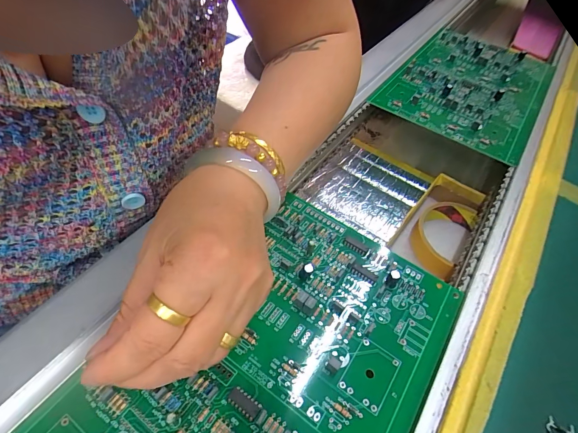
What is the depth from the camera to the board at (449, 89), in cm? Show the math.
Opposite edges: (374, 91), (522, 153)
Real span across the line of sight ≈ 20.8 cm
Span in the image = √((522 − 374)² + (153 − 91)²) = 160 px
Focal length ≈ 340 px
Depth = focal length × real span / span in the image = 340 × 20.8 / 160 = 44.2 cm
